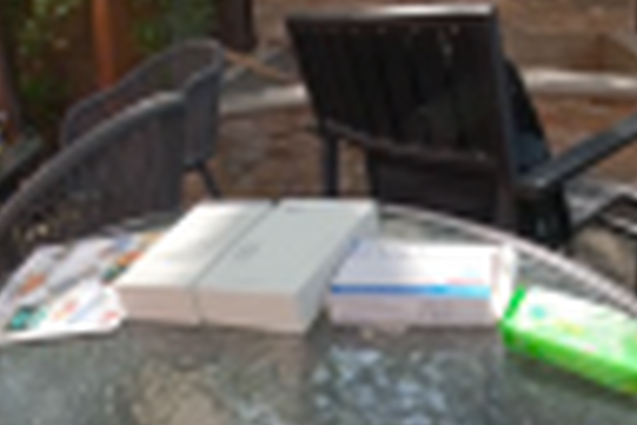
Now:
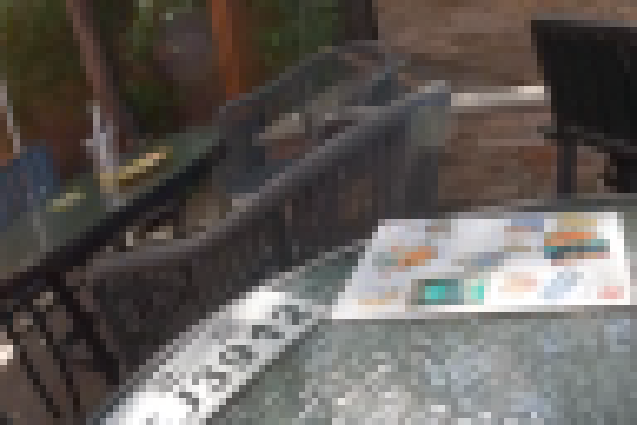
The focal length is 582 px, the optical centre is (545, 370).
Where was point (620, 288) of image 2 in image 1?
[116, 311]
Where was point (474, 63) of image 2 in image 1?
hidden
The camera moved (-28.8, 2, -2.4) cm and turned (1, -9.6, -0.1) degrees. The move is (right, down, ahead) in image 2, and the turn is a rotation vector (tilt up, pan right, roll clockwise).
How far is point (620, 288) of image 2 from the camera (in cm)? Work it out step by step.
Match in image 1: (116, 311)
Lens distortion: too large to triangulate
Depth ≈ 39.4 cm
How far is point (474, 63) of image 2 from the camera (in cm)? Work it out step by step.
Match in image 1: hidden, so can't triangulate
Depth ≈ 348.6 cm
